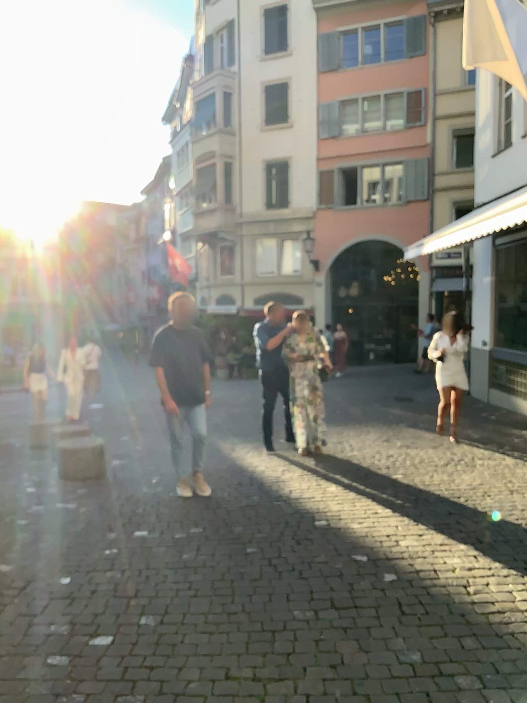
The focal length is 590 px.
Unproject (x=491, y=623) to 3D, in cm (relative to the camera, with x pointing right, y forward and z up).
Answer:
(108, 280, -132)

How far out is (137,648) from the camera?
2.66 m

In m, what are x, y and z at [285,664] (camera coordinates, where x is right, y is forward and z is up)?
(0.10, 2.51, -1.36)

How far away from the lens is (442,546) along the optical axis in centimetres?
381

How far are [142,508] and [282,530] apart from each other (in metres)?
1.25

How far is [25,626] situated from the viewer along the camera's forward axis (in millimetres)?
2885

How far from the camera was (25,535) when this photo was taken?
4.12 m

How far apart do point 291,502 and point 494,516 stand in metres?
1.56

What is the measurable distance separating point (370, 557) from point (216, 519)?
4.37ft

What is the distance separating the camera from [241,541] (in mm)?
4039

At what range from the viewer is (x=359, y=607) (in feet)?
9.84

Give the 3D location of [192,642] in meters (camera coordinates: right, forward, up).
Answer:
(-0.32, 2.70, -1.36)

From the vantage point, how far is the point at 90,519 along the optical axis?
14.8 ft

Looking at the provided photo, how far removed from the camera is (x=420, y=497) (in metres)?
4.93

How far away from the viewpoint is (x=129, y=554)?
3820 mm
